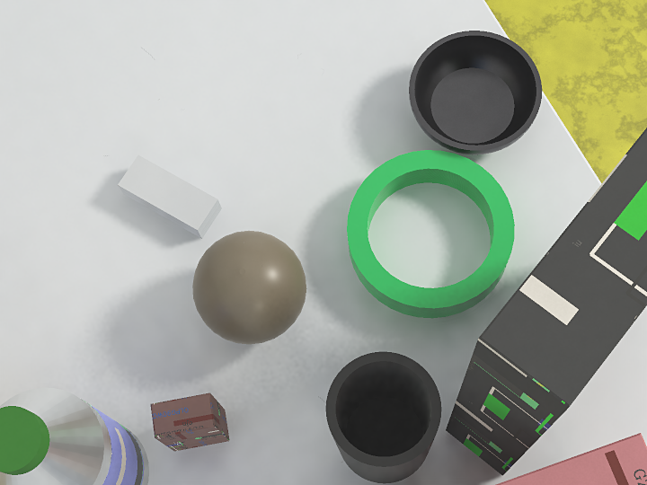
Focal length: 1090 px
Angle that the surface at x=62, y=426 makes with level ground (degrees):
58
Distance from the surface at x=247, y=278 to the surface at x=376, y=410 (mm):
115
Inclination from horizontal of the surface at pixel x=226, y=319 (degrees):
52
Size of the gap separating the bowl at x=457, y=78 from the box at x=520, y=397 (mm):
76
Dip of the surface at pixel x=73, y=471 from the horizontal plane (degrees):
58
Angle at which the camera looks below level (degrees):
72
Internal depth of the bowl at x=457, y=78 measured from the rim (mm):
23
